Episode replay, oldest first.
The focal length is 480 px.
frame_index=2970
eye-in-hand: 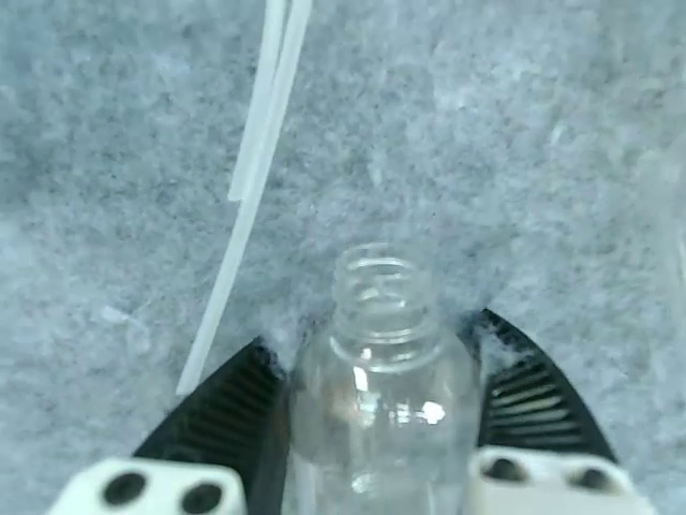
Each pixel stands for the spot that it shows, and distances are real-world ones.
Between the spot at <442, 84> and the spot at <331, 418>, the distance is 7 centimetres.
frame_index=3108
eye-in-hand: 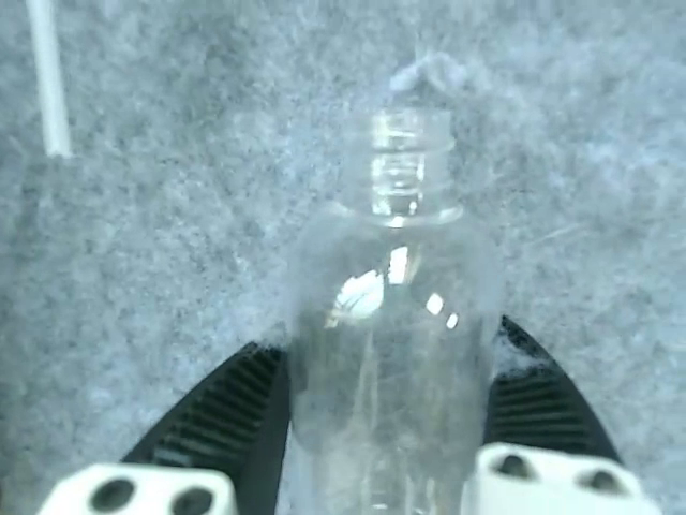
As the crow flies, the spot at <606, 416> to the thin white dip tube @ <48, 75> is 15 centimetres.
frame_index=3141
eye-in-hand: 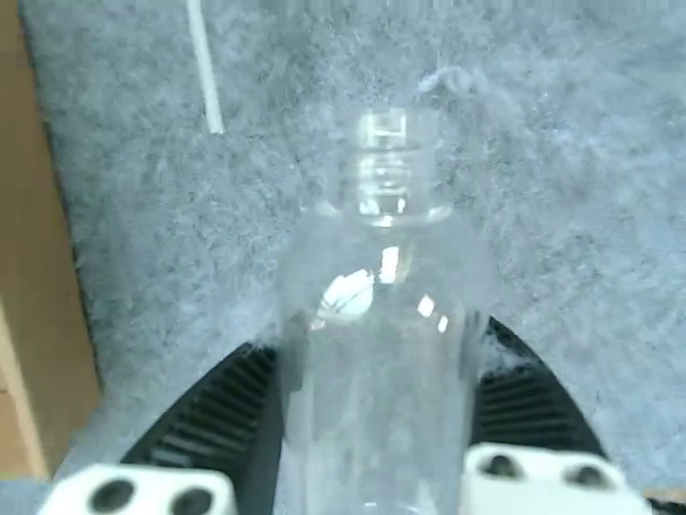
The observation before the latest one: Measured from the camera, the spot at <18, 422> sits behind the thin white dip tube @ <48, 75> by 4 centimetres.
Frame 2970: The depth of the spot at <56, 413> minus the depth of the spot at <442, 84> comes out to 4 centimetres.
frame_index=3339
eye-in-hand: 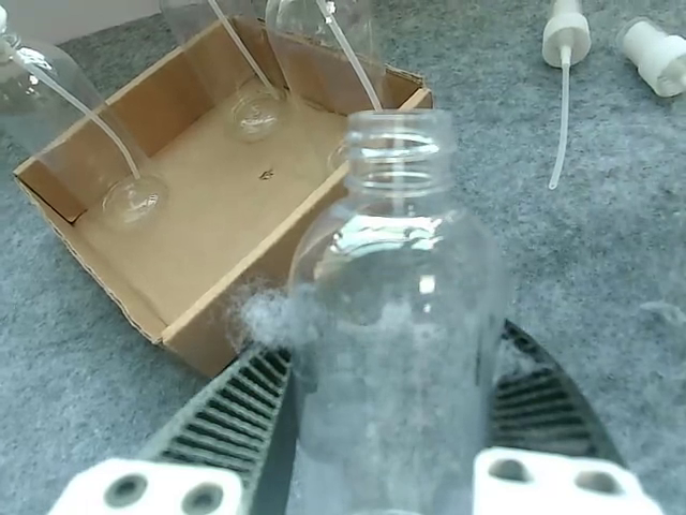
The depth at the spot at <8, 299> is 26 centimetres.
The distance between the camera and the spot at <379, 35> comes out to 31 centimetres.
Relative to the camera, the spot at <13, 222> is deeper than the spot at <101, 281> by 10 centimetres.
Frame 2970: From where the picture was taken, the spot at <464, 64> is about 9 centimetres away.
